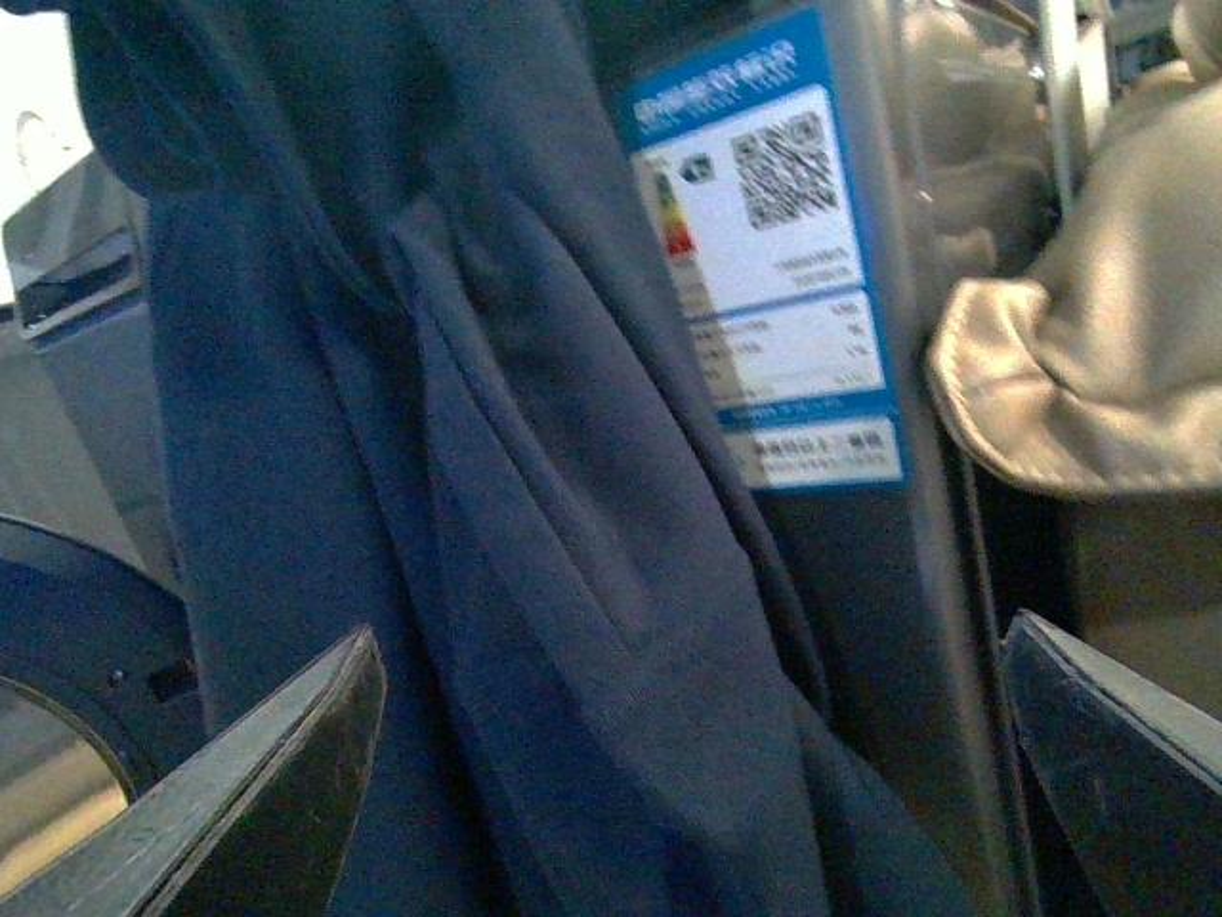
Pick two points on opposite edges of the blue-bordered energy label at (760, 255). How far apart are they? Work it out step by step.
Actual size ≈ 13.3 cm
Edge pixels: (714, 45), (811, 488)
Apparent size = √((811 − 714)² + (488 − 45)²) = 453 px
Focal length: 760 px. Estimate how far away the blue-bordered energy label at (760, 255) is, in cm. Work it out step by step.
Distance = focal length × actual size ÷ apparent size = 760 × 13.3 ÷ 453 = 22.3 cm
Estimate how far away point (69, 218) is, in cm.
48.6
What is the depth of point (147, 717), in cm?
55.3
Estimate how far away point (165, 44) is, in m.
0.174
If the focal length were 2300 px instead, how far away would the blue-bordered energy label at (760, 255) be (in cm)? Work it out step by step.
Distance = focal length × actual size ÷ apparent size = 2300 × 13.3 ÷ 453 = 67.5 cm
